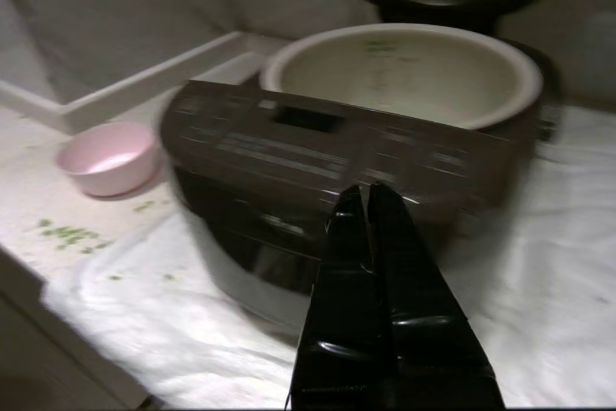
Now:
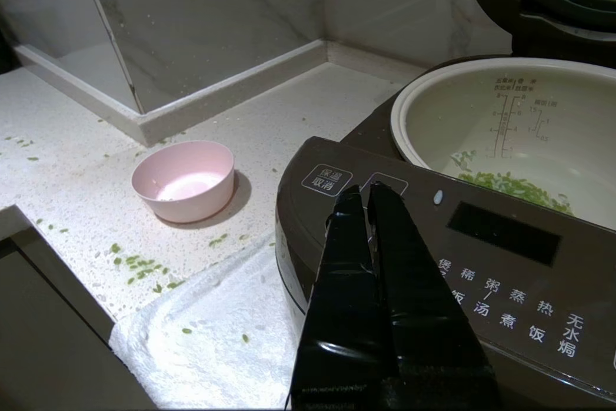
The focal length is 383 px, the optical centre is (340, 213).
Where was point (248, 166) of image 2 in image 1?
hidden
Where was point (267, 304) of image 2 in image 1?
[187, 249]
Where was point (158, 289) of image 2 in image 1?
[88, 251]
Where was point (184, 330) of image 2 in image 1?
[112, 277]
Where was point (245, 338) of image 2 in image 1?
[168, 277]
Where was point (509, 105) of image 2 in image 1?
[380, 65]
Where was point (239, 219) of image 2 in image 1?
[162, 188]
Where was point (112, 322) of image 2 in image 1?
[43, 281]
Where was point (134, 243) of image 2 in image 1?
[63, 217]
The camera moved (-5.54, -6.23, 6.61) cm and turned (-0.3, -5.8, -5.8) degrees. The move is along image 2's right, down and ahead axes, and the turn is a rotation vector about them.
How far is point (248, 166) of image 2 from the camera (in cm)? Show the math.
Match in image 1: hidden, so can't triangulate
Depth ≈ 52.1 cm
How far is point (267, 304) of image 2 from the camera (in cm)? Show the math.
Match in image 1: (187, 249)
Lens distortion: small
Corrected for the turn = (187, 249) rotated by (0.3, 5.8, 5.8) degrees = (228, 233)
Disparity in y = 233 - 304 = -71 px
Pixels from centre = 233 - 213 = 20 px
Depth = (focal length · move down - pixels from centre · move ahead) / disparity = (383 · (-6.23) - 20 · 6.61) / (-71) = (-2386.09 - 132.2) / (-71) = -2518.29 / (-71) = 35.5 cm
